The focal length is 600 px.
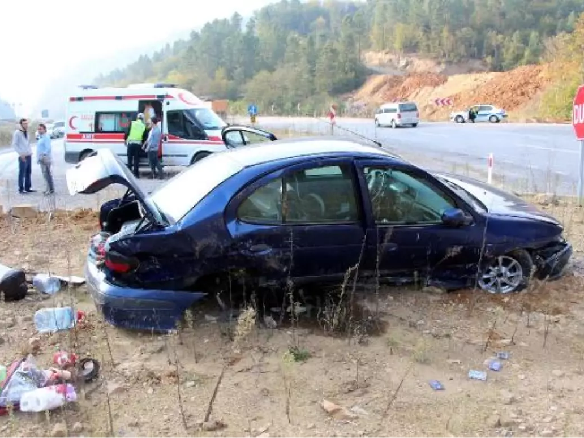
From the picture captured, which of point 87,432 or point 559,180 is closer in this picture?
point 87,432

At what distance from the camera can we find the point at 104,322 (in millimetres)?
4527

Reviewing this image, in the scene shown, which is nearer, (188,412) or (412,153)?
(188,412)

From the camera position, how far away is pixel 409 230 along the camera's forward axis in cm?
471

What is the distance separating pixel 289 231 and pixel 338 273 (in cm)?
52

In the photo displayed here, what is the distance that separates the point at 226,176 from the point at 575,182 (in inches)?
387

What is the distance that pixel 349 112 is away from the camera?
2656 inches

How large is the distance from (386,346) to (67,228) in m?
5.25

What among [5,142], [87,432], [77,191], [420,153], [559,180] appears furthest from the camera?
[5,142]

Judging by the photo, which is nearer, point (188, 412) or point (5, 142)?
point (188, 412)

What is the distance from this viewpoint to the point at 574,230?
717cm

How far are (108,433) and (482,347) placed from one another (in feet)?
8.37

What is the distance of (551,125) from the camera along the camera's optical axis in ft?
105

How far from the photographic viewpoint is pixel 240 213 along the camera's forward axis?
14.3ft

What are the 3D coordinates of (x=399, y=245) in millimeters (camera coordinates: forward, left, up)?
(4687, -836, -209)

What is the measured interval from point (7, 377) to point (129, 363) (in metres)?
0.78

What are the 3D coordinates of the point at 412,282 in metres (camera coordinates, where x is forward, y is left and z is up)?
(4.89, -0.98, -0.52)

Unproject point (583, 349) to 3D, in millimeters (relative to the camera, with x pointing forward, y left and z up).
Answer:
(4217, -2018, -903)

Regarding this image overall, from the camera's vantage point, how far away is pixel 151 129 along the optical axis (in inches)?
570

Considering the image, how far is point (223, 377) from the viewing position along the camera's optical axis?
3905mm

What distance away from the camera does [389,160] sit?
15.7 feet

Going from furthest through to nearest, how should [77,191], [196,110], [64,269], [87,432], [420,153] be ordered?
1. [420,153]
2. [196,110]
3. [64,269]
4. [77,191]
5. [87,432]

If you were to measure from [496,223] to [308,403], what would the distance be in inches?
91.7
